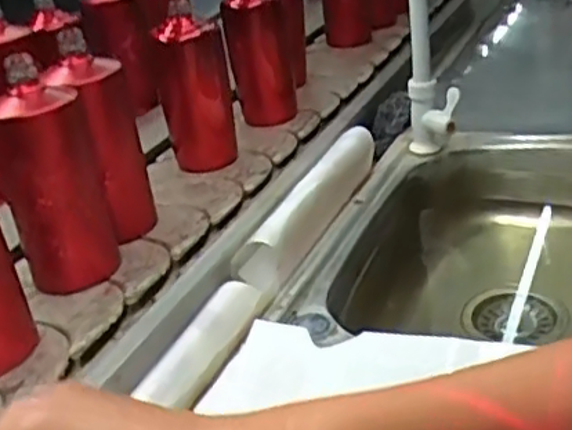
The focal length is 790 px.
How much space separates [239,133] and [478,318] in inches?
16.00

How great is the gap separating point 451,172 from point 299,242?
29.7 centimetres

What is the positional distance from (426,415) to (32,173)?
1.693ft

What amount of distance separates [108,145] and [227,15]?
34.7cm

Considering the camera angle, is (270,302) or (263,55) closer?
(270,302)

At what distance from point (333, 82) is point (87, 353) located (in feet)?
2.19

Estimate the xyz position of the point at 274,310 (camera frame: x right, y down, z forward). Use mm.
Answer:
(-10, 84, 702)

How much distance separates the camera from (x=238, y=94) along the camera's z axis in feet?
3.67

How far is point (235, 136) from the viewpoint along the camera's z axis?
1.02 m

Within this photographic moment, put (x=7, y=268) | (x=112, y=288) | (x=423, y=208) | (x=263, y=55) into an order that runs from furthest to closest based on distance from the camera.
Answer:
1. (x=263, y=55)
2. (x=423, y=208)
3. (x=112, y=288)
4. (x=7, y=268)

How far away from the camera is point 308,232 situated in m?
0.78

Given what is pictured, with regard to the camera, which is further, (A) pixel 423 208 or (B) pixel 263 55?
(B) pixel 263 55

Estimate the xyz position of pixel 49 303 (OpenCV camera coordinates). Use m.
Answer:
(-0.211, 0.079, 0.725)

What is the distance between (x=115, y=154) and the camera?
2.591ft

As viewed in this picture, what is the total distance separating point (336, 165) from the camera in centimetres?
85.4

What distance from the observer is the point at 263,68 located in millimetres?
1089

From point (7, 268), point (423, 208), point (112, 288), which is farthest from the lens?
point (423, 208)

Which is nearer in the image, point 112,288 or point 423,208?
point 112,288

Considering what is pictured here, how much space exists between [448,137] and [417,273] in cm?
17.0

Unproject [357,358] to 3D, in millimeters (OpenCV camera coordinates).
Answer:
(54, 108, 598)

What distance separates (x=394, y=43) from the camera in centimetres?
150.5

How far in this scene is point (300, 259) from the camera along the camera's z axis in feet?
2.47

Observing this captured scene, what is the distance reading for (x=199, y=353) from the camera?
0.67 meters
